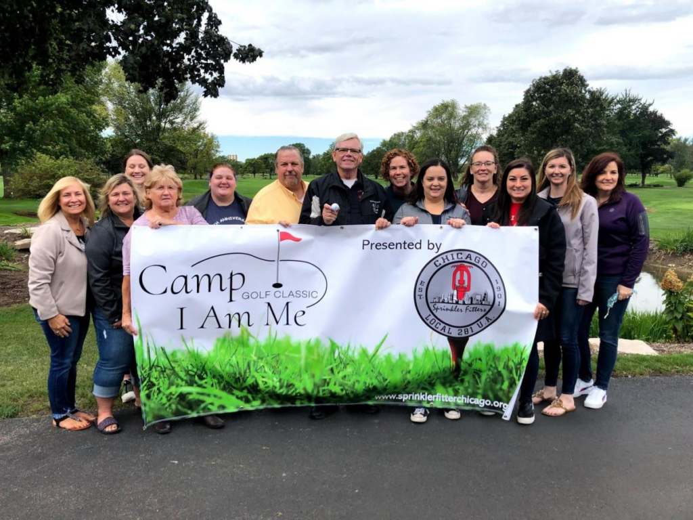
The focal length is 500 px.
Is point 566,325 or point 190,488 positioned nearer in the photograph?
point 190,488

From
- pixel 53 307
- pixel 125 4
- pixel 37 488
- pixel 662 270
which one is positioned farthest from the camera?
pixel 662 270

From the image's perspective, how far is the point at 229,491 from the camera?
3.02m

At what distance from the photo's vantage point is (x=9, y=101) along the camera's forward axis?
101 feet

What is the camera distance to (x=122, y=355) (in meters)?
3.83

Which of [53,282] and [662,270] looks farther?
[662,270]

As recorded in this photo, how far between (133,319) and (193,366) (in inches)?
22.2

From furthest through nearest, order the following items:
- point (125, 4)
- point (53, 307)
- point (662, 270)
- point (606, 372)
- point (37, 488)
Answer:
point (662, 270)
point (125, 4)
point (606, 372)
point (53, 307)
point (37, 488)

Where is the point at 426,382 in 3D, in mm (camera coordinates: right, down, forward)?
(637, 979, 4031)

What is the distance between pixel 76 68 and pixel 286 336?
637 cm

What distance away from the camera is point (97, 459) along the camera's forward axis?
336cm

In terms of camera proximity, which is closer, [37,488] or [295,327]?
[37,488]

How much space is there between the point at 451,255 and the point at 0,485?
11.1 ft

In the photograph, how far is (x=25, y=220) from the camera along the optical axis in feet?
65.4

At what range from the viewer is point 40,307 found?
355 cm

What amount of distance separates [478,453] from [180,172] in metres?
63.0

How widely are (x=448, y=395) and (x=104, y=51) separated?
692 centimetres

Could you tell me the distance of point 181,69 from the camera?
8336 mm

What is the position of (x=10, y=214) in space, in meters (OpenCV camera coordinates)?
(-14.27, -1.91, 21.38)

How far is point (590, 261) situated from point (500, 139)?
52459 millimetres

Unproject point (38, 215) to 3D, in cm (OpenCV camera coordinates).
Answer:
(-229, -33, 375)

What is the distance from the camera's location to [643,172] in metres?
62.4

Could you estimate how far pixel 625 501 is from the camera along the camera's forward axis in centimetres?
296
